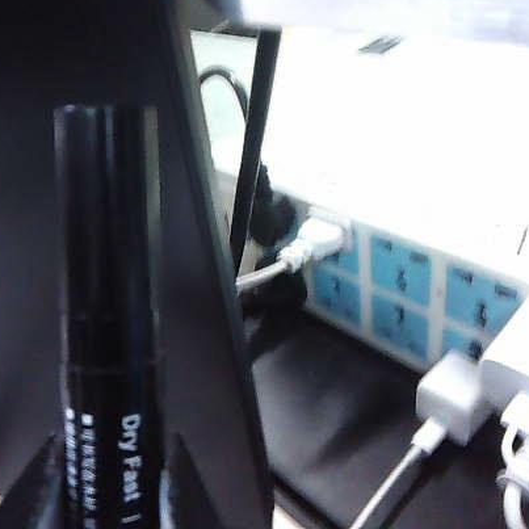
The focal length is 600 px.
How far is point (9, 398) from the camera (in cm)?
21.6
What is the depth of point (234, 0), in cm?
11.8
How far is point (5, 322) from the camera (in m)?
0.192
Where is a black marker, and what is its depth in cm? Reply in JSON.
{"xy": [106, 145], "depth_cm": 7.8}
